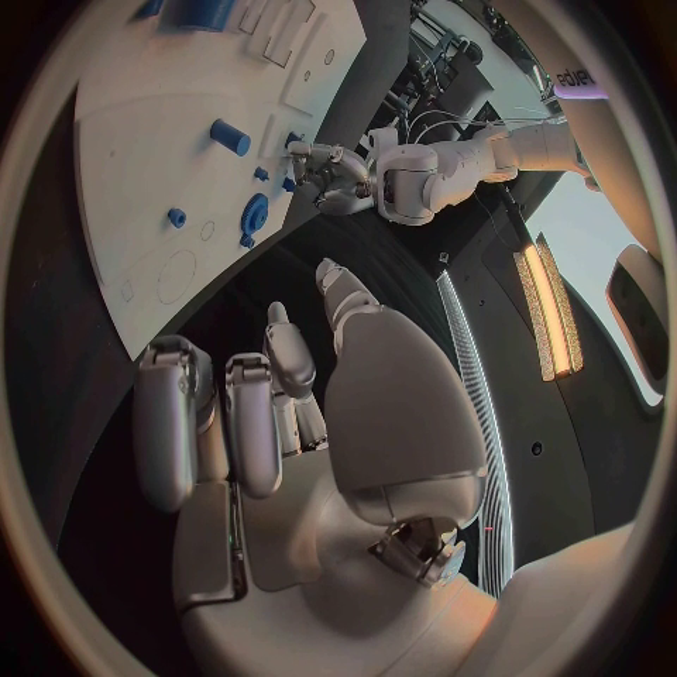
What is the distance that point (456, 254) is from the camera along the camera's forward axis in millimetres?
2476

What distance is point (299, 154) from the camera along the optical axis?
0.225 m

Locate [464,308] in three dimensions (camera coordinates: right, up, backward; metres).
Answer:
(1.498, 0.273, -1.855)

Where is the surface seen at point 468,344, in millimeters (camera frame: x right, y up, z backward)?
(1271, -51, -1516)

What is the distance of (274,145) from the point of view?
0.203 m

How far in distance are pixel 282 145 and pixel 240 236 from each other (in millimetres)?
135

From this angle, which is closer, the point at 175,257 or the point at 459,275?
the point at 175,257

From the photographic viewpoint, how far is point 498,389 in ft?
3.623

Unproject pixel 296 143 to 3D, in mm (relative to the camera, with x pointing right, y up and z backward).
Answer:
(-52, 225, -217)

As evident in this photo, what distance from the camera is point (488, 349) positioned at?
1345mm

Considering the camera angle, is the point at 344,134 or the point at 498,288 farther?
the point at 498,288

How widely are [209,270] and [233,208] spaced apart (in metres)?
0.083

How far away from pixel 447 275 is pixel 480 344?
128.0 cm

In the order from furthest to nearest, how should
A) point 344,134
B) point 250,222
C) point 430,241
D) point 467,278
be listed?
point 430,241 → point 467,278 → point 344,134 → point 250,222

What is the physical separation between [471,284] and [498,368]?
1079 mm

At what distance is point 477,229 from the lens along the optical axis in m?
2.231

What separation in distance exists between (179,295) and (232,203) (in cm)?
12.2

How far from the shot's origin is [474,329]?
1.590 meters

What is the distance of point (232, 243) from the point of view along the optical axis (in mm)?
267

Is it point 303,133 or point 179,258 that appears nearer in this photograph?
point 179,258

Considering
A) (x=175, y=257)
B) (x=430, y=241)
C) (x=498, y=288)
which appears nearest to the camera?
(x=175, y=257)

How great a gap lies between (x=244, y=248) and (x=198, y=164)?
0.654 feet

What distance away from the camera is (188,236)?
0.550ft
